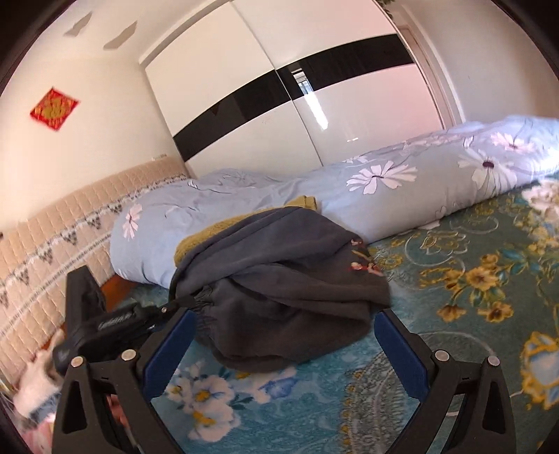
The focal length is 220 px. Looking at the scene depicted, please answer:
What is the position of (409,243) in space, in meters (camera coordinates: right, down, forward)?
(0.195, -0.003, 0.291)

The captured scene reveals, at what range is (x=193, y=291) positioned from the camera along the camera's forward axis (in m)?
0.293

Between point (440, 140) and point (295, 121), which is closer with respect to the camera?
point (440, 140)

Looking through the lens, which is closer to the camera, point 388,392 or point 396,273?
point 388,392

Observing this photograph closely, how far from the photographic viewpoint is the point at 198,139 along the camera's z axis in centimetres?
156.7

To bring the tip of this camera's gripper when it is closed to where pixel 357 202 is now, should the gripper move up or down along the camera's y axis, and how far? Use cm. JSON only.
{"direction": "up", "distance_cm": 12.2}

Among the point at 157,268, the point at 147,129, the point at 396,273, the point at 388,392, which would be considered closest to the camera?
the point at 388,392

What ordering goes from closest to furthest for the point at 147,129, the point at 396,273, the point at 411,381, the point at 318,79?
the point at 411,381 → the point at 396,273 → the point at 318,79 → the point at 147,129

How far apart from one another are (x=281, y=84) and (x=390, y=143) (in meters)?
0.903

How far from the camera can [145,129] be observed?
1.341m

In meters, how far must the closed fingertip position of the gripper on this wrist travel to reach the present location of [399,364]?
0.076

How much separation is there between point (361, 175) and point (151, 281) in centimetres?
77.0

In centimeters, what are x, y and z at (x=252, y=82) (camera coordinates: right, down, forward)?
(-23.6, -122.8, 126.4)

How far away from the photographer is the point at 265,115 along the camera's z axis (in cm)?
138.6

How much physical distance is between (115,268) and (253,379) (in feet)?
3.080

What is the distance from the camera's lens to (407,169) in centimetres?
39.4

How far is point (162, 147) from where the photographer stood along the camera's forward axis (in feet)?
4.935

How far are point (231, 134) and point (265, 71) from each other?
1.924ft

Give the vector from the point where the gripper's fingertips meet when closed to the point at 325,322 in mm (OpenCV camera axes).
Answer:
(47, 51, 100)

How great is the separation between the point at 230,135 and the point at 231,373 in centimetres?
168.0

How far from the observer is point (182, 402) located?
0.673 feet

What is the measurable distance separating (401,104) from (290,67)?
846 mm

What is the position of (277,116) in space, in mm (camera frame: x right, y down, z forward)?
(-42, -947, 1378)

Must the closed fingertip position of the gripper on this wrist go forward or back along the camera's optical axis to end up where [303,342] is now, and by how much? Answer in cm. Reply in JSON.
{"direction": "forward", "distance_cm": 8.9}

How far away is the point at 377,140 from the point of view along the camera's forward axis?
4.303ft

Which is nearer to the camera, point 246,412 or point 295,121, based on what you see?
point 246,412

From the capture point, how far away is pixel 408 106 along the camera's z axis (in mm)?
1112
